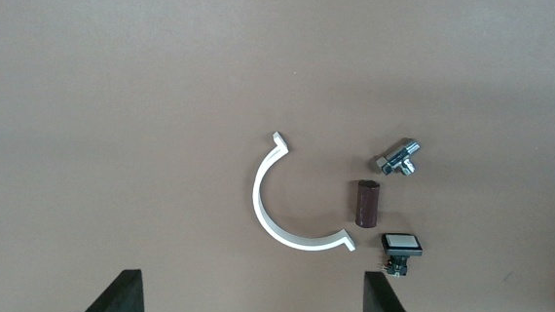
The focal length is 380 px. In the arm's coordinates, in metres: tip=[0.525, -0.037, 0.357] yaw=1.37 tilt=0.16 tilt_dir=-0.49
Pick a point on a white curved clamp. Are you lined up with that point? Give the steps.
White curved clamp: at (265, 219)
Going straight down, the gripper lands at: (280, 134)
Offset right in the image ≈ -0.024 m
Offset up in the image ≈ -0.120 m
Image right, in the arm's axes = (cos(yaw), sin(yaw)) = (cos(1.37), sin(1.37)) = (0.199, 0.980)
Image up, in the arm's axes = (-sin(yaw), cos(yaw)) = (-0.980, 0.199)
Move = offset right * image right + offset up * image up = -0.024 * (0.199, 0.980) + (-0.120) * (-0.980, 0.199) = (0.113, -0.047) m
Goal = tip + move = (0.525, -0.037) + (0.113, -0.047) = (0.638, -0.084) m
Length of the move = sqrt(0.113^2 + (-0.047)^2) = 0.122 m
Lined up (within 0.02 m)? 0.122 >= 0.02, so no
